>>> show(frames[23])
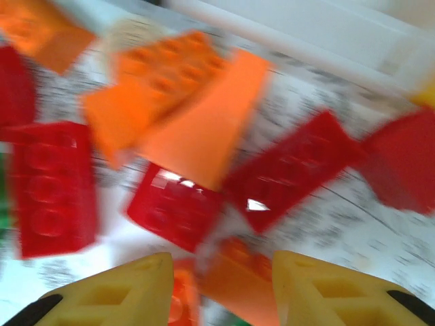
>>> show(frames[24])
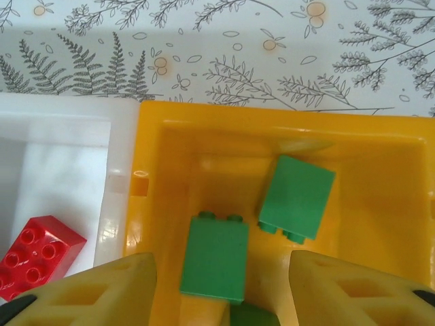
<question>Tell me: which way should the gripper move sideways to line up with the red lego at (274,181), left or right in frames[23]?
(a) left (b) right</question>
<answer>(b)</answer>
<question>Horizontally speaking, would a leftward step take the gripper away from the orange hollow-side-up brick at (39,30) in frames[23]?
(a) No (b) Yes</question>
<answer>(a)</answer>
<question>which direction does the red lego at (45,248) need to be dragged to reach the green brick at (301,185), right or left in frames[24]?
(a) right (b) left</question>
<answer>(a)</answer>
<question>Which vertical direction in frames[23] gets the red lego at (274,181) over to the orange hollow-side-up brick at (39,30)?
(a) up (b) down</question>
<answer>(a)</answer>
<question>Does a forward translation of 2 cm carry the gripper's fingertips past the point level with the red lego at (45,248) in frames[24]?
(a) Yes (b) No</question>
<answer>(b)</answer>
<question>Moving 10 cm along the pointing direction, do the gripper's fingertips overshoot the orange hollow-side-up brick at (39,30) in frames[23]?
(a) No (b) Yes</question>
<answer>(b)</answer>
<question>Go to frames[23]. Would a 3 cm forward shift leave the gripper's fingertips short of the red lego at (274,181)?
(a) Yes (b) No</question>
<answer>(a)</answer>
